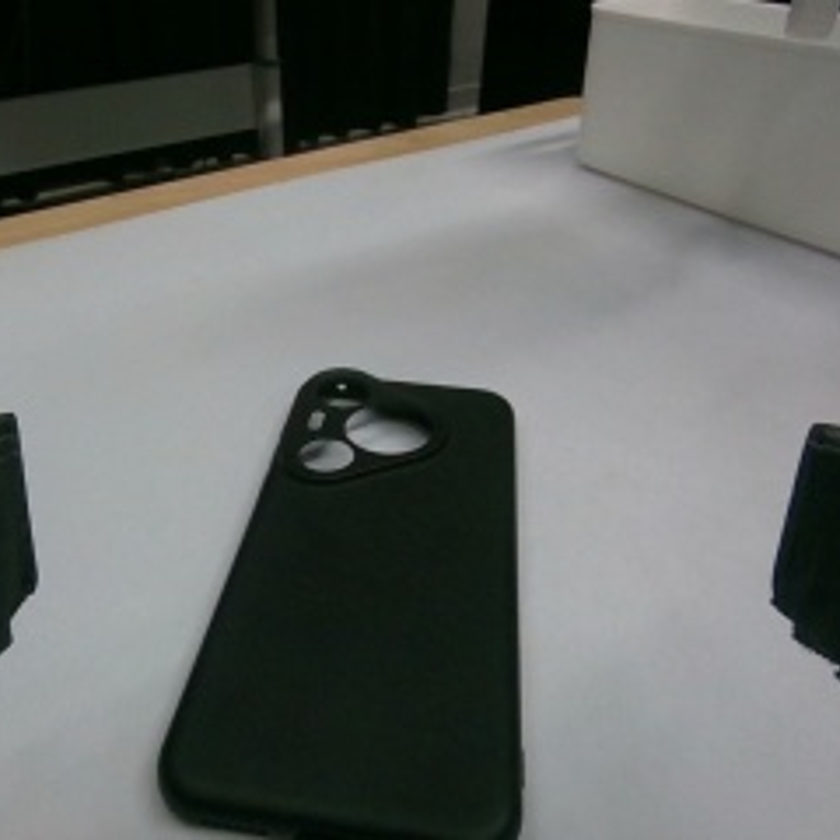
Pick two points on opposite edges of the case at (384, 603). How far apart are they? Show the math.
True span ≈ 7.7 cm
Opposite edges: (218, 603), (516, 603)
Span in pixels = 516 − 218 = 298 px
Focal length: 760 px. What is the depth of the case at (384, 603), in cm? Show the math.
Distance from the camera = focal length × true span ÷ span in pixels = 760 × 7.7 ÷ 298 = 19.6 cm
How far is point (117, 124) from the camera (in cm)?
170.3
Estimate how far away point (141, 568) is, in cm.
22.0
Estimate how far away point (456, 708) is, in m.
0.17
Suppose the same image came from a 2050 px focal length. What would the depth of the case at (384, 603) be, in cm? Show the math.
Distance from the camera = focal length × true span ÷ span in pixels = 2050 × 7.7 ÷ 298 = 53.0 cm
